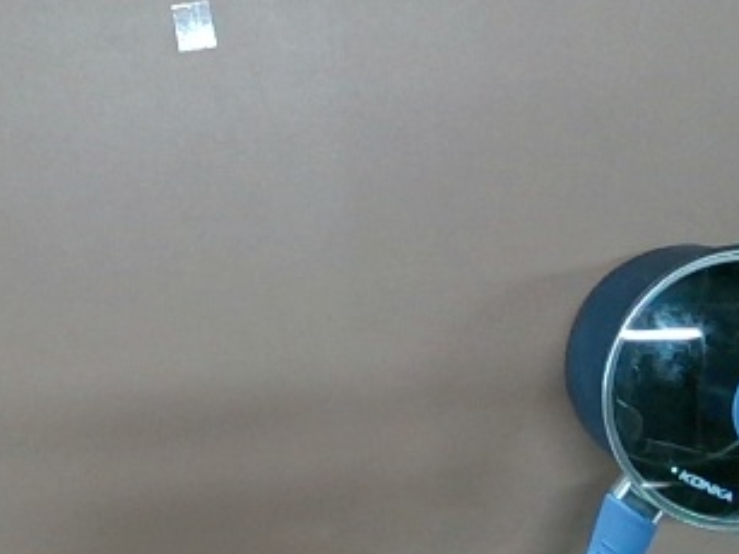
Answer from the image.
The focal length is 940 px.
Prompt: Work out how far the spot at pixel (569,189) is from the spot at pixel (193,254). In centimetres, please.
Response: About 25.2 centimetres apart.

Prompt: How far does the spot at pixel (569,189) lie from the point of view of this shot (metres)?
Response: That's 0.636 metres.

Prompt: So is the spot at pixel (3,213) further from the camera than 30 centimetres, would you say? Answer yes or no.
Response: yes

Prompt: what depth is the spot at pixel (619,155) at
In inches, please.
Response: Depth: 25.1 inches.

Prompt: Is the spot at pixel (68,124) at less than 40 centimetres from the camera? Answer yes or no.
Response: no

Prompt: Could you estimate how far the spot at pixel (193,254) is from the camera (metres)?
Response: 0.607 metres or so.

